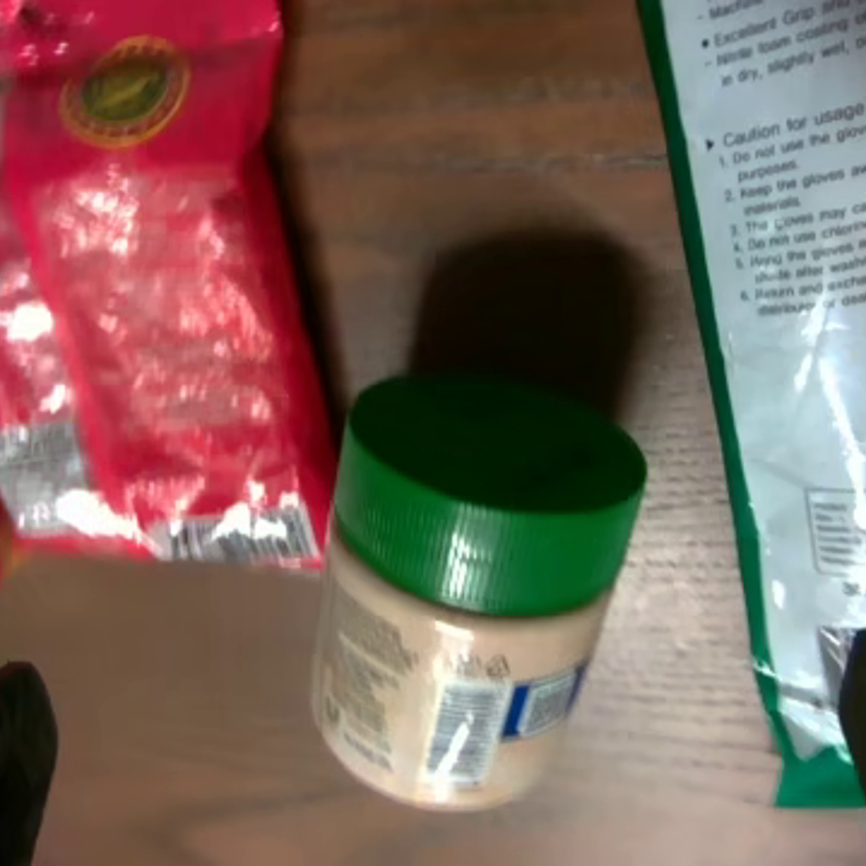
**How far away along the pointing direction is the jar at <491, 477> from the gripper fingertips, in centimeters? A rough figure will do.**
6

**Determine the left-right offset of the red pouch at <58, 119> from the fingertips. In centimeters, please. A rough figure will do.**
8 left

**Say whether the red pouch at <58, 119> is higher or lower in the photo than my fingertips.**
higher

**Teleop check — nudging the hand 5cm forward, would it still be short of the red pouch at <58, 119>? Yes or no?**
yes

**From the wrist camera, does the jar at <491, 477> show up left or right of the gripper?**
right

